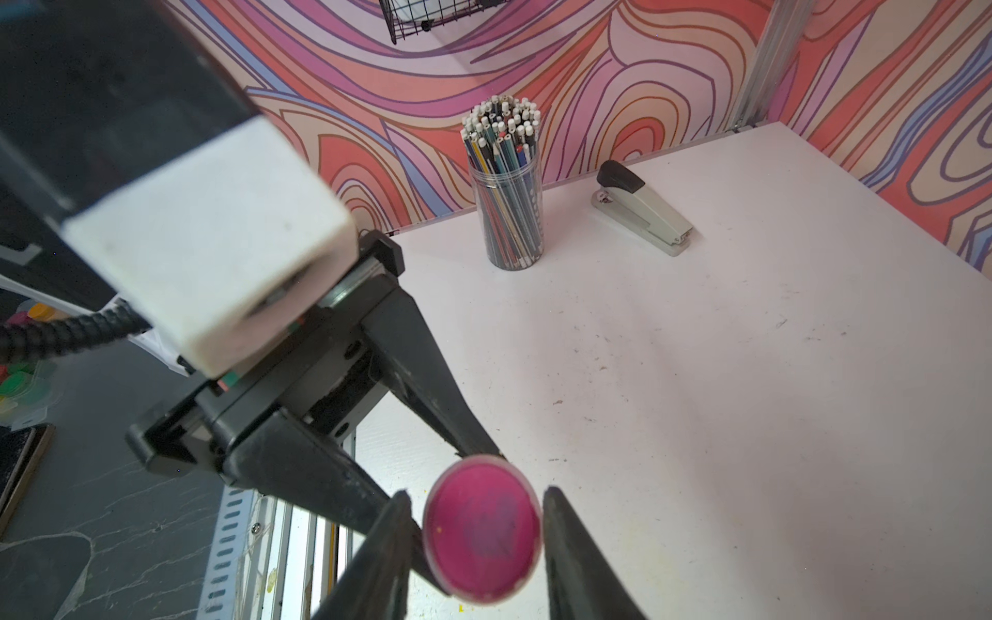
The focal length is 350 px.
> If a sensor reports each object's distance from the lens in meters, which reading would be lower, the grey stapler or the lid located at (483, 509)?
the lid
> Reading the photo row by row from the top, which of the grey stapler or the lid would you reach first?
the grey stapler
